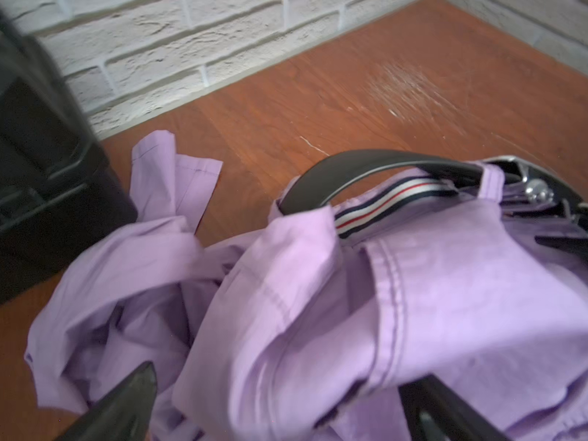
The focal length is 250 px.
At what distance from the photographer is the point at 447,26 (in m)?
0.531

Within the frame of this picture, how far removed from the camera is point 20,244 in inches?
7.80

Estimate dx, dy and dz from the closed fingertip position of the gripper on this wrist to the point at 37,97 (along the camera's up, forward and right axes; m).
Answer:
(0.133, 0.071, -0.173)

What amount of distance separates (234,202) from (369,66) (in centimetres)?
34.9

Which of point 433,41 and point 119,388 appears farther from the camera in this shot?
point 433,41

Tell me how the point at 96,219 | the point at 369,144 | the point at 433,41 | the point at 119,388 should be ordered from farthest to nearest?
the point at 433,41 → the point at 369,144 → the point at 96,219 → the point at 119,388

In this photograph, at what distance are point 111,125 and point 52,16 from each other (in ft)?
0.427

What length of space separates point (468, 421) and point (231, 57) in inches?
20.28

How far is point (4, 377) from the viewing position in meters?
0.215

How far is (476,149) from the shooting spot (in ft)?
1.227

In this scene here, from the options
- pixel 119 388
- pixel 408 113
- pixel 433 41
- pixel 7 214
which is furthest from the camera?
pixel 433 41

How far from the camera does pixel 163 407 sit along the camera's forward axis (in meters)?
0.151

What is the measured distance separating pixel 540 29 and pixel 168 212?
0.739 metres

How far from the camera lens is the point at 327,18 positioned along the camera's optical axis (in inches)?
20.00

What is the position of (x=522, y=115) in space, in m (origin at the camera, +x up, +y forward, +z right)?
(0.153, 0.413, 0.357)

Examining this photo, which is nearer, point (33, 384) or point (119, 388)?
point (119, 388)

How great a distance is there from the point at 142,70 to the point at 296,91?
0.783 feet

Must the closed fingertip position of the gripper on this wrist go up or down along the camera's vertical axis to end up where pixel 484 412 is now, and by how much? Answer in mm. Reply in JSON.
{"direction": "down", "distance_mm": 44}

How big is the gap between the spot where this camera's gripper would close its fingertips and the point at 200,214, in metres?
0.244

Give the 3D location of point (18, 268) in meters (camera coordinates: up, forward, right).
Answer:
(-0.041, 0.214, -0.255)

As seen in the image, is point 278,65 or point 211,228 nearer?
point 211,228

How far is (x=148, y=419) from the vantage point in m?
0.082

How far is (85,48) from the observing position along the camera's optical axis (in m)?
0.309

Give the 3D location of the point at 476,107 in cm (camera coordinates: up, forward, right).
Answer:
(16.8, 41.8, 29.1)

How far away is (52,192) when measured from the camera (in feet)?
0.614

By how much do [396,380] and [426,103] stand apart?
17.47 inches

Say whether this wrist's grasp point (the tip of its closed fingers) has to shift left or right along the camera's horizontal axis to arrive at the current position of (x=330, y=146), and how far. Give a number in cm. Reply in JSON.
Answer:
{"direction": "right", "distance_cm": 5.7}
